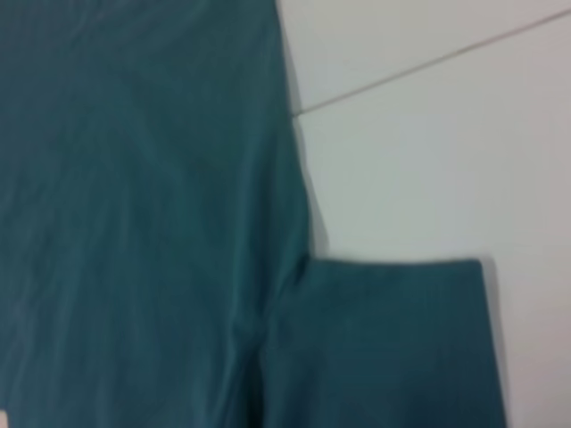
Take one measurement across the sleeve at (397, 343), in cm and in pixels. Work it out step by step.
Actual span ≈ 9.9 cm
Opposite edges: (267, 344), (498, 343)
Apparent span = √((498 - 267)² + (344 - 343)²) = 231 px
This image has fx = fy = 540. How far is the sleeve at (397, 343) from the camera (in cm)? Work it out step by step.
Distance = focal length × actual span / apparent span = 540 × 9.9 / 231 = 23.1 cm
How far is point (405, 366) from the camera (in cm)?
22.2
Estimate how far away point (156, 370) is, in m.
0.265
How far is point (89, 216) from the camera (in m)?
0.338
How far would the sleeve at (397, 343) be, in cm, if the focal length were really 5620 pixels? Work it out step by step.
Distance = focal length × actual span / apparent span = 5620 × 9.9 / 231 = 240.9 cm
